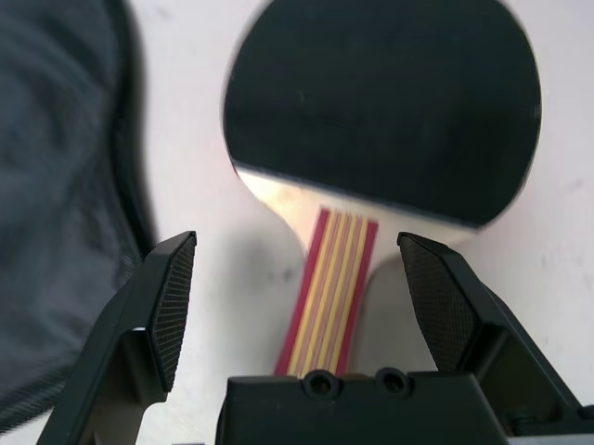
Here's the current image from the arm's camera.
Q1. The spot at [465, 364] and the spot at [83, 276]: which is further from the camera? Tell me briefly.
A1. That's the spot at [83, 276].

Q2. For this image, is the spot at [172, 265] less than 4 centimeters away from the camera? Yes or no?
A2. no

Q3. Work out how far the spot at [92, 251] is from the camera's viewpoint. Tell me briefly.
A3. I'd say 18.4 centimeters.

